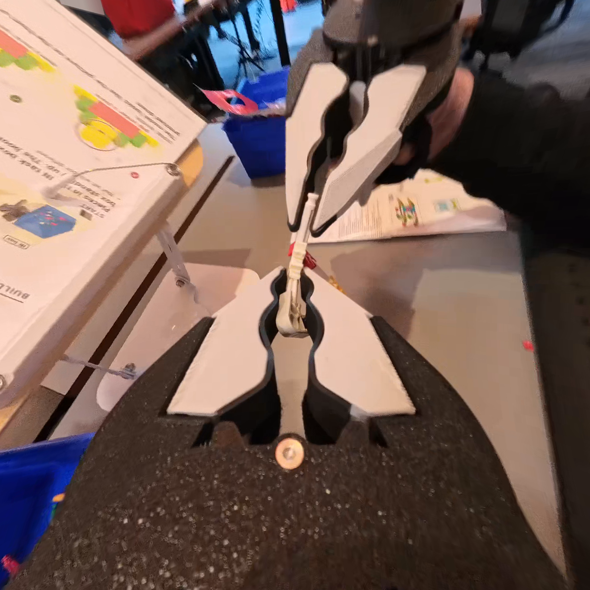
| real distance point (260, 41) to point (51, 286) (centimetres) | 418.9 |
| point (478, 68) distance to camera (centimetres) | 170.1 |
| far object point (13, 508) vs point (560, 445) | point (13, 508) |
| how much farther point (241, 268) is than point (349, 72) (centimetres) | 22.5 |
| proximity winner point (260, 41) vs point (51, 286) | point (51, 286) |
